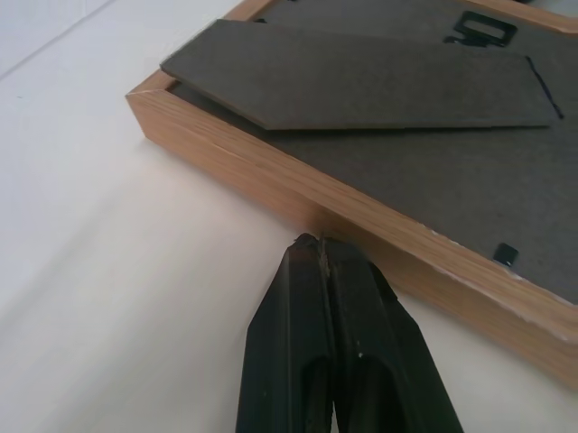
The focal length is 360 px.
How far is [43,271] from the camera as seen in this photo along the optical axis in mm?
106

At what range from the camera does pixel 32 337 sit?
3.80 inches

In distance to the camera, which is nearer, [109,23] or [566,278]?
[566,278]

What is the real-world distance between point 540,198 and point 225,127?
88 millimetres

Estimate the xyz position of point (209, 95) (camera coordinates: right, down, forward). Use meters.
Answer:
(-0.022, -0.035, 0.100)

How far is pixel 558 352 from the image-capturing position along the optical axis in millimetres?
78

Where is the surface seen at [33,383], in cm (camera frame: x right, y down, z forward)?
(-6.6, 4.3, 9.1)

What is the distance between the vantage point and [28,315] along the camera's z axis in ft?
0.33

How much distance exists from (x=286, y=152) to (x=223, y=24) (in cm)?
5.5

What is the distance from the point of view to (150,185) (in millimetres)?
119

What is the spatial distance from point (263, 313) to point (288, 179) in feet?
0.13

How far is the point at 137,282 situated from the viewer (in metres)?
0.10

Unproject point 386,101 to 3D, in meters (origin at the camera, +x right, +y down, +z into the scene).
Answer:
(0.029, -0.034, 0.104)

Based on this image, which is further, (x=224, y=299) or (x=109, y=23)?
(x=109, y=23)

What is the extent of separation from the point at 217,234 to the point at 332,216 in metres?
0.04

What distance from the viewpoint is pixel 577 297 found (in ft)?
0.26

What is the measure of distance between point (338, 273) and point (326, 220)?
0.94 inches

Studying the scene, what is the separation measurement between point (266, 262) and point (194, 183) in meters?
0.04

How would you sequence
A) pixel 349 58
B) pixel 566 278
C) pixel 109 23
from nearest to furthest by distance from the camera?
1. pixel 566 278
2. pixel 349 58
3. pixel 109 23

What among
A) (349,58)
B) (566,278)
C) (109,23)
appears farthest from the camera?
(109,23)

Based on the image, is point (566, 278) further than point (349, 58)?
No

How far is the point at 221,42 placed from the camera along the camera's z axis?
0.372 ft

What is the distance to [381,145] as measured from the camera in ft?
0.33
